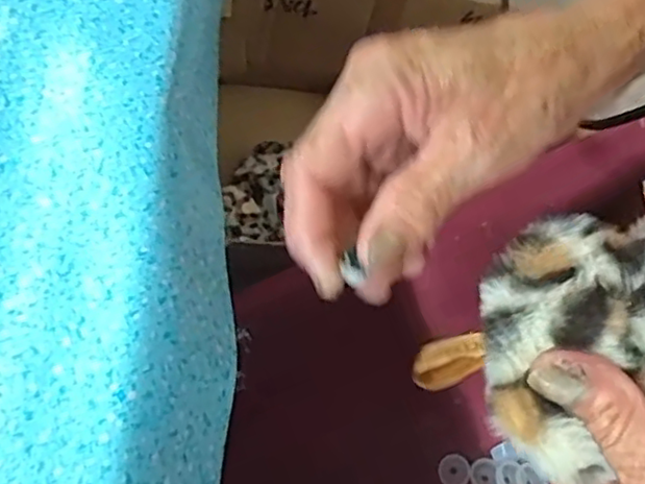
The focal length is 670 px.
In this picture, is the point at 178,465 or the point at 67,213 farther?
the point at 67,213

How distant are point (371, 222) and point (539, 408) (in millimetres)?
81

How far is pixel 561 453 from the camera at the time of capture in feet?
0.673

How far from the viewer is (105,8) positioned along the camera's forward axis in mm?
247

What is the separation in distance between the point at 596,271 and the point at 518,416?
5.4 centimetres

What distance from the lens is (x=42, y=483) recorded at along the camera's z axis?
180 mm

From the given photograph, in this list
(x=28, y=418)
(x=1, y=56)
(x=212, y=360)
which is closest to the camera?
(x=28, y=418)

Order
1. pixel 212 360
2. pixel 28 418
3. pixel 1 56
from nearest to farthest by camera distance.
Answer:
pixel 28 418
pixel 212 360
pixel 1 56

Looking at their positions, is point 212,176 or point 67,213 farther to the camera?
point 212,176

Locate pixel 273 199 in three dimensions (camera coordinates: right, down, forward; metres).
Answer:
(-0.062, -0.058, 0.893)

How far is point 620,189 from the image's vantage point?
12.84 inches

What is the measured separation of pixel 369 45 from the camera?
8.72 inches

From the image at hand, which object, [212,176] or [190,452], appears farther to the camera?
[212,176]

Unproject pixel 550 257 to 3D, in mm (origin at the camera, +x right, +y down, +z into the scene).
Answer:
(80, 5, 228)

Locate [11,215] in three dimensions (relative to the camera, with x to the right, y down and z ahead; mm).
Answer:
(-95, -9, 216)

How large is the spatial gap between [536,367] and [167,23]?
0.177 metres

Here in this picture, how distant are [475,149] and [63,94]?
14.0 cm

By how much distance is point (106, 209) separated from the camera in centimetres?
21.4

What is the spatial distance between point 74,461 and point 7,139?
0.107 metres

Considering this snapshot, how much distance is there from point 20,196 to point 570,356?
0.592 ft

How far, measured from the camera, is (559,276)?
221mm

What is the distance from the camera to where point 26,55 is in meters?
0.240

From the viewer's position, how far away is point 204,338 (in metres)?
0.212
